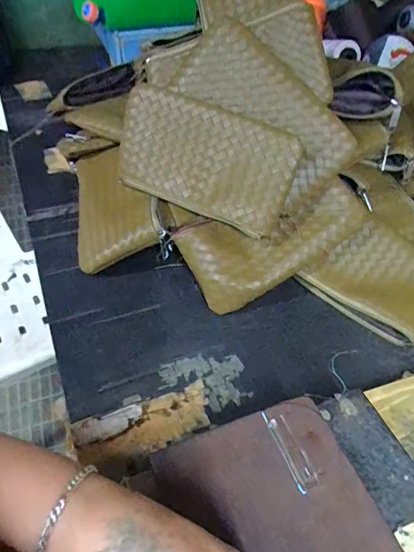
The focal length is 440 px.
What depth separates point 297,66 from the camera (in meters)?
0.48

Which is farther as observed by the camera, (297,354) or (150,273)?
(150,273)

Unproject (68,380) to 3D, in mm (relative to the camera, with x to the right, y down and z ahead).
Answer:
(-140, 105, 444)

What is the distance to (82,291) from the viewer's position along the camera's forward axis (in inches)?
20.19

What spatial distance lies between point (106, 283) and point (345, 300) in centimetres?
27.7

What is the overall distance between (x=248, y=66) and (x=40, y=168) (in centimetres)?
37.3

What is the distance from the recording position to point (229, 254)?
0.49 metres

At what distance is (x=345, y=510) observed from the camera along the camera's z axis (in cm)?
29.9

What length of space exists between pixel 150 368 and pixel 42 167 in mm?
400

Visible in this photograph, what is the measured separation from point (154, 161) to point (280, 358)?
25.9cm

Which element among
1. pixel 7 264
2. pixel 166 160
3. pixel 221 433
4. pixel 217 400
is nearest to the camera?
pixel 221 433

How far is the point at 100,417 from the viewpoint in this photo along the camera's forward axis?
41.3cm

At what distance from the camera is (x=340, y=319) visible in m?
0.50

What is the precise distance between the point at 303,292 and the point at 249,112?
216 millimetres

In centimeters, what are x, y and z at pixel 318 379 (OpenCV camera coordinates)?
(11.3, 10.5, 44.6)

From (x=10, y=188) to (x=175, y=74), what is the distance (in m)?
1.62

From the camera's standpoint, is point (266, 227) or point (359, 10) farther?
point (359, 10)

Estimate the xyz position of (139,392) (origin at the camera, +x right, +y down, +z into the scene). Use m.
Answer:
(-0.067, 0.115, 0.432)

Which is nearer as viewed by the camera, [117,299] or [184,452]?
[184,452]

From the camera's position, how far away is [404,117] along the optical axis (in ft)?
1.92

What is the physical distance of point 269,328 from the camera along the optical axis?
0.49 metres

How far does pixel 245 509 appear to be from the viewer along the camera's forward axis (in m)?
0.30

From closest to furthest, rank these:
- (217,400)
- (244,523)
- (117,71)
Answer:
(244,523), (217,400), (117,71)
